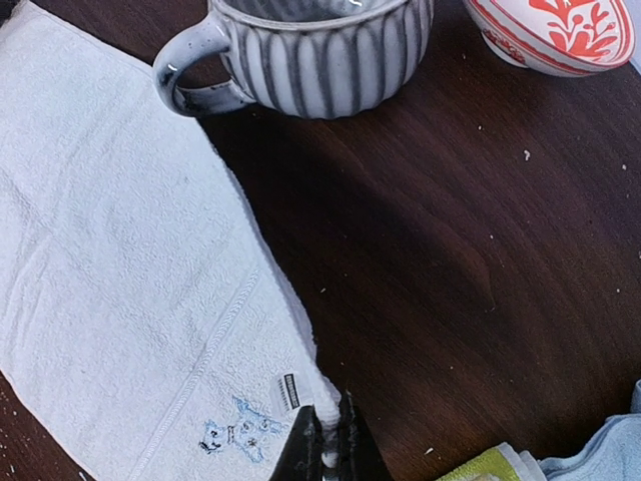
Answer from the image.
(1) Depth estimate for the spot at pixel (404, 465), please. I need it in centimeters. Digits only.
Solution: 15.3
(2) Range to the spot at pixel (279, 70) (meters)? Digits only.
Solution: 0.112
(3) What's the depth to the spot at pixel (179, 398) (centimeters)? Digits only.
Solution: 15.9
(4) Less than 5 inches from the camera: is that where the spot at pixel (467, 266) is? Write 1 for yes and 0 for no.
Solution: 0
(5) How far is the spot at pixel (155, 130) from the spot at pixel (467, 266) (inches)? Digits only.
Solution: 7.3
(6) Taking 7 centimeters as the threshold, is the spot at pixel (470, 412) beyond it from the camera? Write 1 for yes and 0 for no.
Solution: 1
